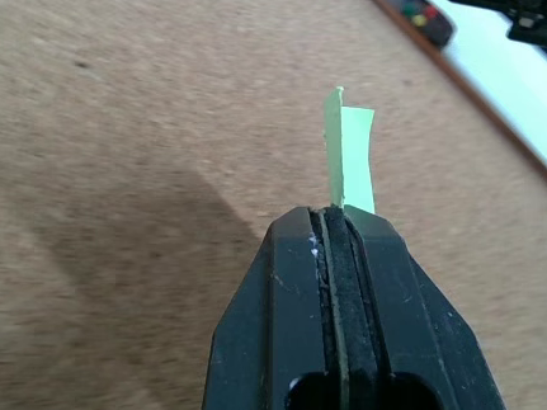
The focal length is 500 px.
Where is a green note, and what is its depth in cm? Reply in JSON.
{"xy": [349, 188], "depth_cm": 11.6}
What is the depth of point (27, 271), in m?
0.103
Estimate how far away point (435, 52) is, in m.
0.337
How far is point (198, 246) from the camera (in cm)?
13.2
